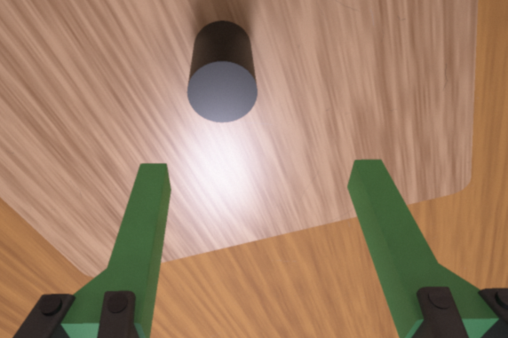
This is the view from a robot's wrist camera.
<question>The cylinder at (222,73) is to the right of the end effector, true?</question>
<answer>no</answer>
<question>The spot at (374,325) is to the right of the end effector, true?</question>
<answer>yes</answer>
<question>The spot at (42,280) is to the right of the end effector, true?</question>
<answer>no</answer>
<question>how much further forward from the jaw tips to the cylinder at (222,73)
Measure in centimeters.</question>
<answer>about 6.0 centimeters</answer>
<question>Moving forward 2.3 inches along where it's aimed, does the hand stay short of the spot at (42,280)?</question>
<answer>yes</answer>
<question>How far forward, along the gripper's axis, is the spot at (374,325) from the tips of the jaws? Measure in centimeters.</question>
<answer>about 10.0 centimeters</answer>
